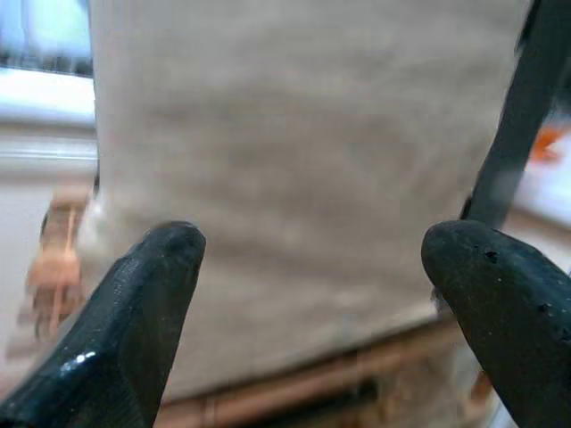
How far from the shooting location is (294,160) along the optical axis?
0.733 ft

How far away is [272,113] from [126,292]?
0.160m

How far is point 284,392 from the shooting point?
30.3cm

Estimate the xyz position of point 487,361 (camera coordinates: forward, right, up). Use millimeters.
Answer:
(78, 43, -32)

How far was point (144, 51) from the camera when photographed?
16.9 cm

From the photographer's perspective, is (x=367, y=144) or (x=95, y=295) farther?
(x=367, y=144)

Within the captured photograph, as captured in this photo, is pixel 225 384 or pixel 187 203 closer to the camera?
pixel 187 203

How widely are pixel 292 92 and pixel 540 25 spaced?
23.2 cm

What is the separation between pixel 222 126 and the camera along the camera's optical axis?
0.640 feet

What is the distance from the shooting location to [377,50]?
0.223 meters

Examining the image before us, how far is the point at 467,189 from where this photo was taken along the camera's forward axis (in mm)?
334

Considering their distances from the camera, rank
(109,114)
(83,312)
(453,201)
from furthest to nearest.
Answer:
(453,201), (109,114), (83,312)

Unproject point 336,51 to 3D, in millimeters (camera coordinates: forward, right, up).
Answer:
(210, 28, 94)

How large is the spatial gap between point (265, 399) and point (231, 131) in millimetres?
219

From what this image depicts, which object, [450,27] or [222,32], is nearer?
[222,32]

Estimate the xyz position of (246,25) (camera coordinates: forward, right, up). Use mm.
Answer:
(182, -21, 95)

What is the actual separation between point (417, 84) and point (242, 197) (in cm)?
14.6

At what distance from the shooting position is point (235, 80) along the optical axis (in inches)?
7.45

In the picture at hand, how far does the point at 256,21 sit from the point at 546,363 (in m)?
0.183

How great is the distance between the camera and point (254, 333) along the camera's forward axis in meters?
0.257

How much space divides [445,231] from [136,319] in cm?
7.4

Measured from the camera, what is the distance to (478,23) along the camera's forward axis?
0.841ft

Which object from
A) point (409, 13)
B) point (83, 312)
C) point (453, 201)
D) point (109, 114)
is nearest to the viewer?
point (83, 312)
